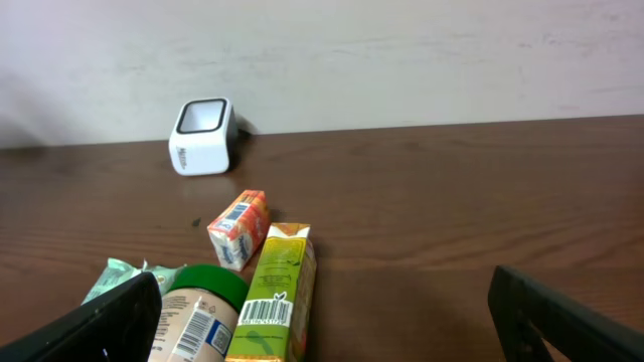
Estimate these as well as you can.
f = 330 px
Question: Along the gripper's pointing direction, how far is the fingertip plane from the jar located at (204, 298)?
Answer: 0.097 m.

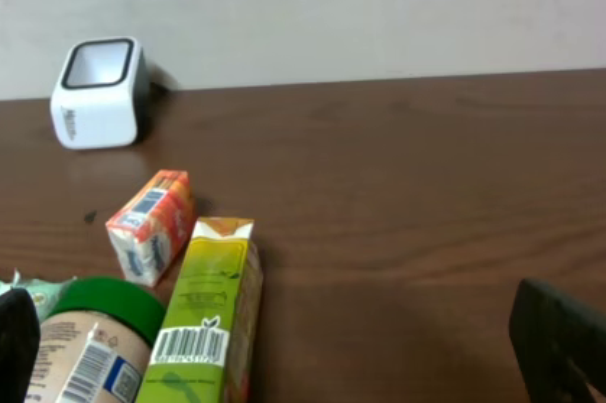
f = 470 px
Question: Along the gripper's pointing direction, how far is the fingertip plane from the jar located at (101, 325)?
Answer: 0.097 m.

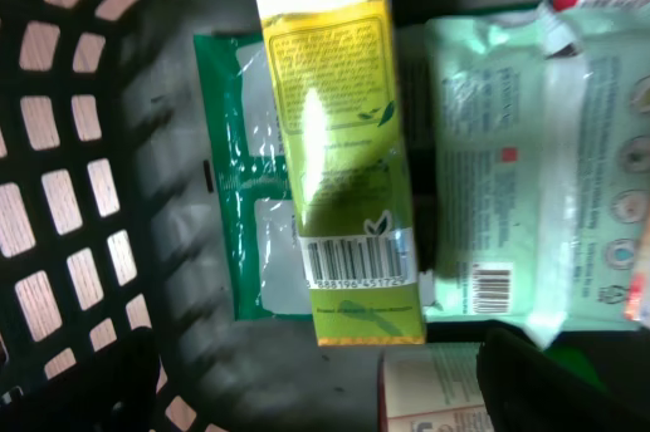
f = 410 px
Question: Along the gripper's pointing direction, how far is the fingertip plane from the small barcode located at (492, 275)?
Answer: 0.065 m.

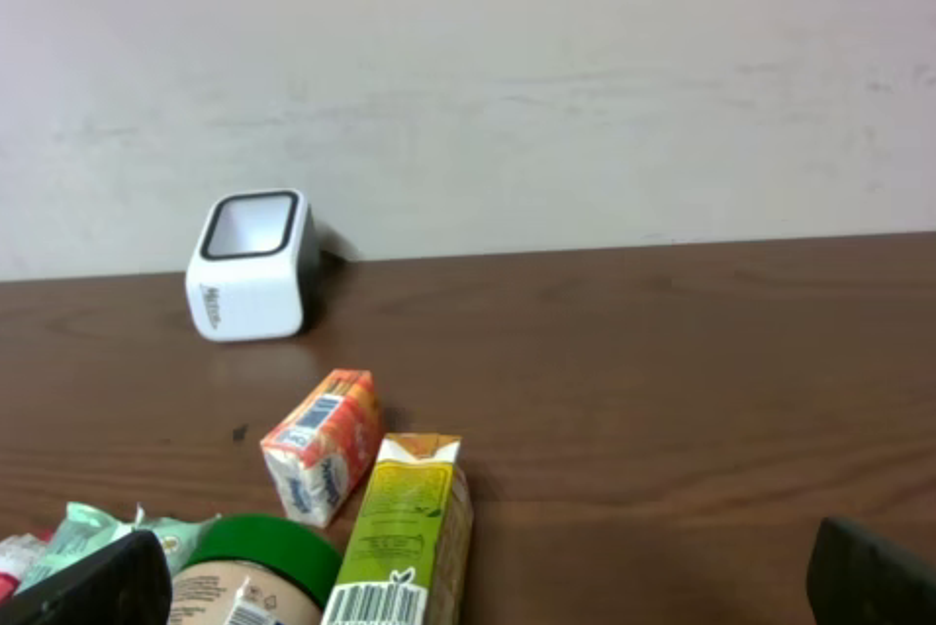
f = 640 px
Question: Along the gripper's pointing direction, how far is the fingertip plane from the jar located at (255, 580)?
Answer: 0.097 m.

